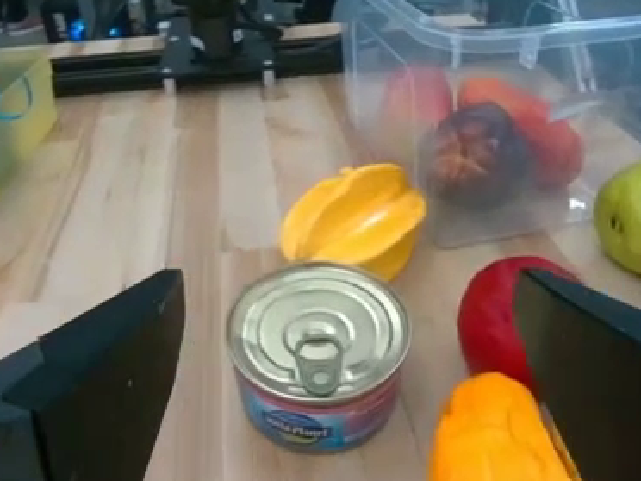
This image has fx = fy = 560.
The bin at (483,33) and the can at (317,319) differ in distance from the gripper's fingertips, and the farther object is the bin.
Which way the pepper at (495,454) moves to reach the can at (317,319), left or right in the image: left.
In image terms, the vertical direction the pepper at (495,454) must move to reach the can at (317,319) is up.
